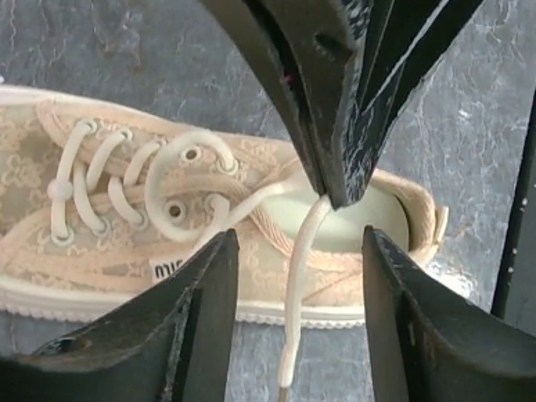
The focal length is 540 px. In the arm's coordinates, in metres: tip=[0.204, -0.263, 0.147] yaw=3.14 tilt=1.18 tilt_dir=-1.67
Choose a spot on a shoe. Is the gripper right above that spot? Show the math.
Shoe: pixel (46, 204)
Going straight down, the gripper lands at: (264, 272)
Gap right in the picture ≈ -0.091 m
Gap up in the picture ≈ 0.031 m
Picture right, in the arm's axes = (cos(yaw), sin(yaw)) = (cos(3.14), sin(3.14)) = (-1.000, 0.002)
Picture up, in the arm's axes = (-sin(yaw), cos(yaw)) = (-0.002, -1.000)
Move = gap right * picture right + gap up * picture up = -0.091 * (-1.000, 0.002) + 0.031 * (-0.002, -1.000) = (0.091, -0.031) m
Target = tip + move = (0.204, -0.263) + (0.091, -0.031) = (0.295, -0.294) m
Distance to move = sqrt(0.091^2 + (-0.031)^2) = 0.096 m
Lined up (within 0.02 m)? 0.096 >= 0.02, so no
